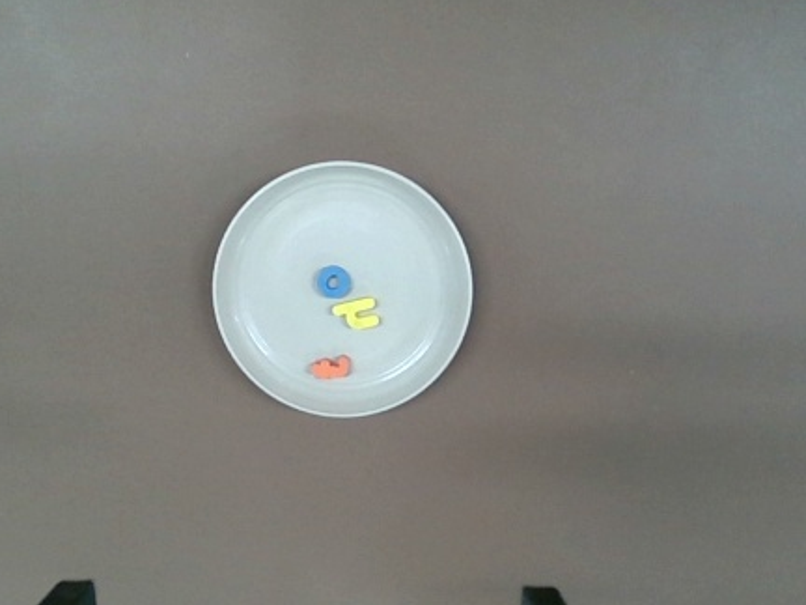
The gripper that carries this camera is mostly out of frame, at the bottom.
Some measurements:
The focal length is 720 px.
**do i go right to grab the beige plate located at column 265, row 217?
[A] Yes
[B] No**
[B]

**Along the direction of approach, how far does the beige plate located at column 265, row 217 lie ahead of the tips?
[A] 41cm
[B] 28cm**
[A]

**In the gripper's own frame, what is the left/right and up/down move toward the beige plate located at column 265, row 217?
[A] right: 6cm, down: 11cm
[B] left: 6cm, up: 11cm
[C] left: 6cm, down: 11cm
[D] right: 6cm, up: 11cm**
[B]

